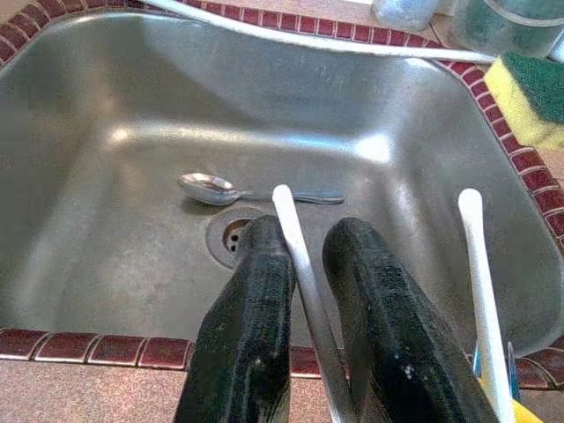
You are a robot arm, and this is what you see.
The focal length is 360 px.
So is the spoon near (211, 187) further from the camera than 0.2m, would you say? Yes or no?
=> Yes.
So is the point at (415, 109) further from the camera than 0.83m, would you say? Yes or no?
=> No.
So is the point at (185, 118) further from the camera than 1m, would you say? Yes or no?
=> No.
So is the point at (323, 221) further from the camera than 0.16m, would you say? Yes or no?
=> Yes.
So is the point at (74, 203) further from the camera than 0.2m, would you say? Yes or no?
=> Yes.
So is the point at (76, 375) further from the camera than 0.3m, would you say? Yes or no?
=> No.
